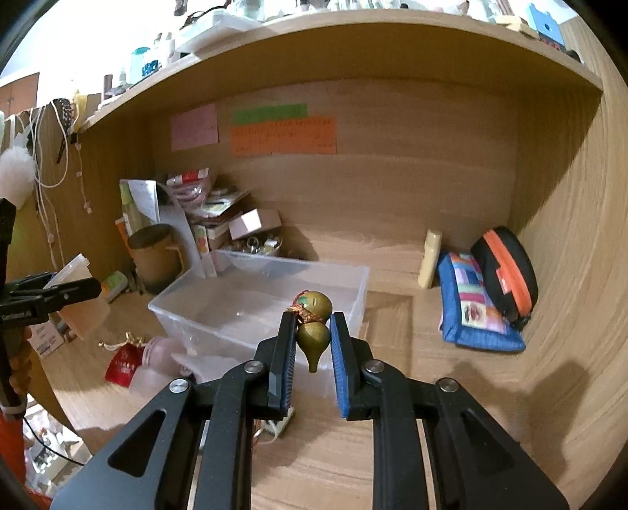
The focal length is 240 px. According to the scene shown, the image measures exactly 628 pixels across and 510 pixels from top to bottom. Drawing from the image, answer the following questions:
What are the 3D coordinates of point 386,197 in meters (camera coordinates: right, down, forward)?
(0.124, -0.103, 0.371)

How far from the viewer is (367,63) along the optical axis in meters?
0.209

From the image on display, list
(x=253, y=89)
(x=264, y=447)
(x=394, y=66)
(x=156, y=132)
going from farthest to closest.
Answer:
(x=156, y=132) → (x=253, y=89) → (x=394, y=66) → (x=264, y=447)

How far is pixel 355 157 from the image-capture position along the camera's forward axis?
356 mm

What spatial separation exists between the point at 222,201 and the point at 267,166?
10.3 centimetres

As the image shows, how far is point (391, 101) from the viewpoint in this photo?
290mm

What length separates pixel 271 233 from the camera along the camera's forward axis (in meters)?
0.437

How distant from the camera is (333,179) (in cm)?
38.7

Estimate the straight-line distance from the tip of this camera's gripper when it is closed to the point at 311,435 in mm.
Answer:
145

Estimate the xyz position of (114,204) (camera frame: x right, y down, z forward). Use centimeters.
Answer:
(-42.9, -12.4, 39.1)

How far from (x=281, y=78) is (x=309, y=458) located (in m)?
0.460

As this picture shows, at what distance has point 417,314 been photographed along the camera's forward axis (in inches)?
12.91

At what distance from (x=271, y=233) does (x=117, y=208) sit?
1.191 feet

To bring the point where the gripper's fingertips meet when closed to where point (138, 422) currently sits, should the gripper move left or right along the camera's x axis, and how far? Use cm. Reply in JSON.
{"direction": "left", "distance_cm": 4.9}

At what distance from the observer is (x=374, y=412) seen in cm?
6.0

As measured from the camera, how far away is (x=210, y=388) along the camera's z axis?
0.067m

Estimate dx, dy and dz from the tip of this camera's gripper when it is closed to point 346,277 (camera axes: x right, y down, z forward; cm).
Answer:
(4.7, -1.4, 19.1)

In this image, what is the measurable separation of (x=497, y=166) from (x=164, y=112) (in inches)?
25.19

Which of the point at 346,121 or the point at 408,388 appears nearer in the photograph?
the point at 408,388

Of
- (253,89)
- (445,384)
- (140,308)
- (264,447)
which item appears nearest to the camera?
(445,384)

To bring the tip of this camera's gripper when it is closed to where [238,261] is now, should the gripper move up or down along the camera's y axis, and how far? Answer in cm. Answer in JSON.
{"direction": "up", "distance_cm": 3.6}

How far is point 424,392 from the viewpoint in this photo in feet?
0.208

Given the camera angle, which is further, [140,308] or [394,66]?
[140,308]

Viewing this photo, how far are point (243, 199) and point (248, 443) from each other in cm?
44.9

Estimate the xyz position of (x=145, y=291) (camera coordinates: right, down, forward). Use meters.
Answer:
(-0.326, 0.061, 0.399)

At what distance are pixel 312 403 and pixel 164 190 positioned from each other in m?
0.368

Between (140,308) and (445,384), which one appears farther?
(140,308)
